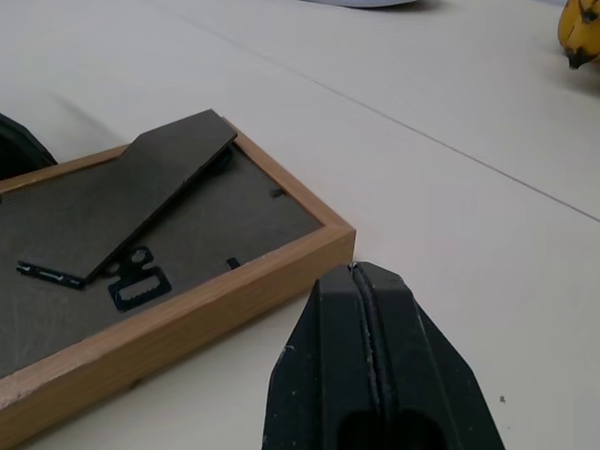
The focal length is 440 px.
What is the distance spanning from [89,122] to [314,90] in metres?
0.16

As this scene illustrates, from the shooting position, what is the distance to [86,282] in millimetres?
154

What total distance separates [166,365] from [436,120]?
0.795 ft

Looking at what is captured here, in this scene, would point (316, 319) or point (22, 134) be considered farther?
point (22, 134)

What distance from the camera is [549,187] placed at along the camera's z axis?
25.2 centimetres

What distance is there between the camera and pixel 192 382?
158mm

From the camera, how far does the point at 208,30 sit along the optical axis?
17.07 inches

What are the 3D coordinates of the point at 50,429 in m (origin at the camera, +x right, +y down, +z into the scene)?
(-0.084, 0.069, 0.144)

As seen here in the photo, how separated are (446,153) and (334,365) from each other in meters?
0.24

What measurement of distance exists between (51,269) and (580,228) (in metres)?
0.25

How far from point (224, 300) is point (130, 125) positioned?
19.0 cm

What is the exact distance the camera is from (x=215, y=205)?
0.630ft

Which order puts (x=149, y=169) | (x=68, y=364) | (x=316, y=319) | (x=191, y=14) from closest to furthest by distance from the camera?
1. (x=316, y=319)
2. (x=68, y=364)
3. (x=149, y=169)
4. (x=191, y=14)

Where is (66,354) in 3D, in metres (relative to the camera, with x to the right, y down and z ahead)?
(-0.072, 0.040, 0.133)

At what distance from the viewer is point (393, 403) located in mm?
57

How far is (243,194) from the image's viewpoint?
0.20 meters

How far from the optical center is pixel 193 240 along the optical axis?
17.4 centimetres

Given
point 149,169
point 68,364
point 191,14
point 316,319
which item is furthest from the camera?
point 191,14

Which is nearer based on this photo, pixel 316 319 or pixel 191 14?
pixel 316 319

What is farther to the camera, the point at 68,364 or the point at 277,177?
the point at 277,177

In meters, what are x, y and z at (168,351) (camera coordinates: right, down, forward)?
(-0.046, 0.045, 0.152)

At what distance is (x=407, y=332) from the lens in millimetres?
66
